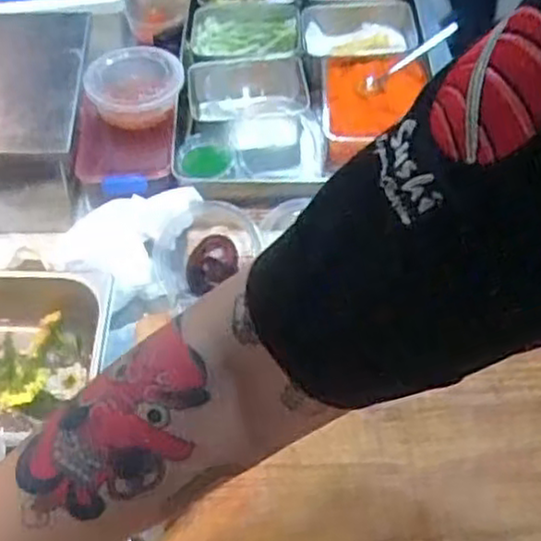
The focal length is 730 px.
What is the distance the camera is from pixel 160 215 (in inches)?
28.18

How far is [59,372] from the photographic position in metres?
0.66

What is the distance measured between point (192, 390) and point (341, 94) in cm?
56.0

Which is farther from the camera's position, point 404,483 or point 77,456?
point 404,483

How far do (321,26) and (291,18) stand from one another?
4.0cm

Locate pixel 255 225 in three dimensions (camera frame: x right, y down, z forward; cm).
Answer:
(-1.6, -4.6, 74.3)

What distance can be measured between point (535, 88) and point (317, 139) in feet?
1.78

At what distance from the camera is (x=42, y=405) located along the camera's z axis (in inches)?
25.13

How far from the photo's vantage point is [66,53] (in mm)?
787

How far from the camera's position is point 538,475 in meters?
0.60

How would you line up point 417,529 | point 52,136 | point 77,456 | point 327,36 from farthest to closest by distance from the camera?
point 327,36 > point 52,136 > point 417,529 > point 77,456

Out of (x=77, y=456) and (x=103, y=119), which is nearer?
(x=77, y=456)

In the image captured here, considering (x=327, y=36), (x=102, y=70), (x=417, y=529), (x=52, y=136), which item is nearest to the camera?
(x=417, y=529)

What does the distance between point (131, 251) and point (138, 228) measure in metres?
0.03

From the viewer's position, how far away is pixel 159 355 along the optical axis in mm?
355

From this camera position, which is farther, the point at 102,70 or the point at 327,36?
the point at 327,36

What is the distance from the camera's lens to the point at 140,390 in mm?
346

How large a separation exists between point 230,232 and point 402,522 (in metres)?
0.31

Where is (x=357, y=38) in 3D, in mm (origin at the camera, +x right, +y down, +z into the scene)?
(106, -286, 907)

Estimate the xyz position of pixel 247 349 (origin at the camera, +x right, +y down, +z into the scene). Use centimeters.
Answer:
(-1.1, 3.7, 34.6)

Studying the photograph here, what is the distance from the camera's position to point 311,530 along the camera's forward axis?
22.35 inches

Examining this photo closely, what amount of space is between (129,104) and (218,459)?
1.575ft

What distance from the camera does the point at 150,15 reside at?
958 mm
